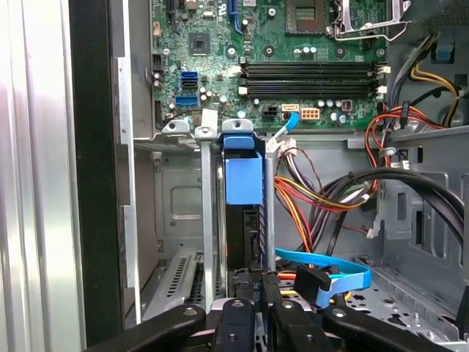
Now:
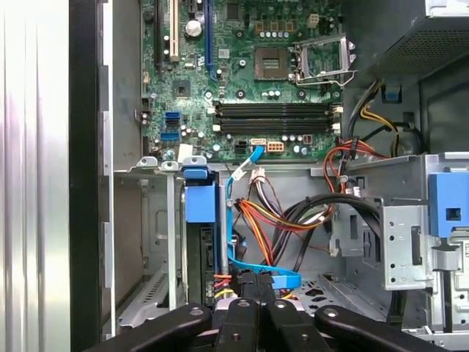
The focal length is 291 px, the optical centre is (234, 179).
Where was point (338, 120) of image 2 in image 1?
[384, 82]
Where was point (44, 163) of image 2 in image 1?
[38, 132]
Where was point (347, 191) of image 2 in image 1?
[393, 165]
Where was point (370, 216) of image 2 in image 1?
[433, 195]
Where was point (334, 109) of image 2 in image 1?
[380, 69]
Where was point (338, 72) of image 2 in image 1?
[386, 25]
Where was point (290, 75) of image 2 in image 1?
[328, 28]
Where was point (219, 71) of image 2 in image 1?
[245, 21]
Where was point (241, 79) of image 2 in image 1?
[270, 32]
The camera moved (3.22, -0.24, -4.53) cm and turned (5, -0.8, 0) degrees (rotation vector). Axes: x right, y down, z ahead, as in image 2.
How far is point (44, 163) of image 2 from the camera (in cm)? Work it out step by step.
Match in image 1: (38, 132)
Lens distortion: small
Corrected for the turn = (38, 132) rotated by (-5, 0.8, 0) degrees = (46, 158)
Parallax in y = 158 - 163 = -5 px, too small to triangulate
Depth ≈ 35.9 cm
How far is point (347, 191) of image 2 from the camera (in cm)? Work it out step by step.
Match in image 1: (393, 165)
Lens distortion: small
Corrected for the turn = (393, 165) rotated by (-5, 0.8, 0) degrees = (398, 190)
Parallax in x = 398 - 347 = 51 px
Pixels from centre = 398 - 234 = 164 px
Depth = (focal length × move right - pixels from centre × move ahead) / parallax = (291 × 3.22 - 164 × (-4.53)) / 51 = (937.02 - (-742.92)) / 51 = 1679.94 / 51 = 32.9 cm
